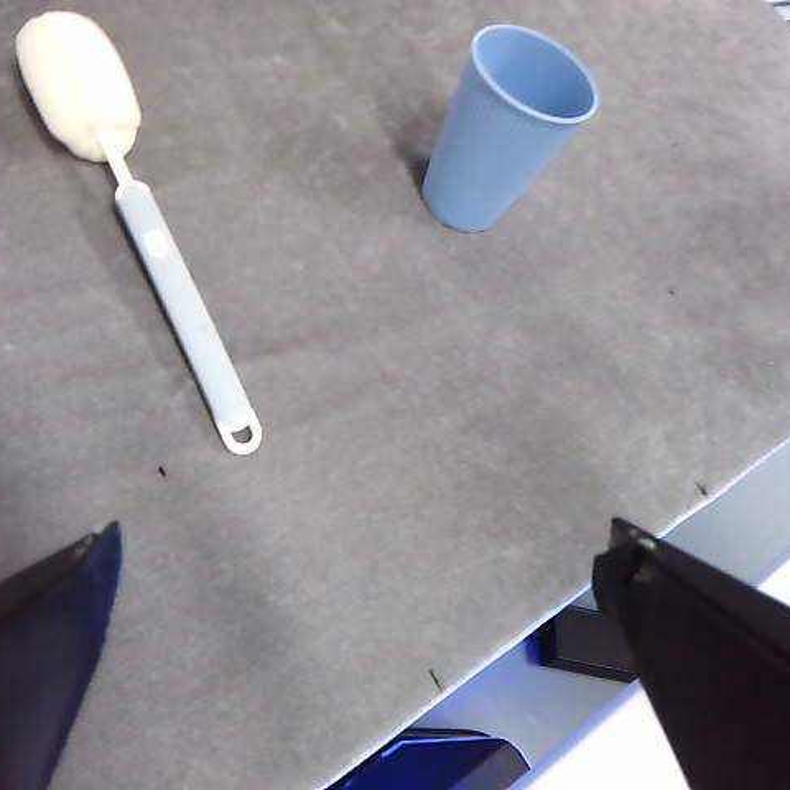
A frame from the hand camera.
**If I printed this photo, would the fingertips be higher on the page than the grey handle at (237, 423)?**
No.

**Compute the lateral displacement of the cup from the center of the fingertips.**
Approximately 3.3 inches to the right.

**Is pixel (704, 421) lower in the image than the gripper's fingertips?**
No.

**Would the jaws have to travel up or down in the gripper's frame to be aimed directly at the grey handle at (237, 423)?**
It's down in the gripper's frame.

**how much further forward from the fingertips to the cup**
Something like 14.1 inches.

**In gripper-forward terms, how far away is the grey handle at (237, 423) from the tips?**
Roughly 8.9 inches.

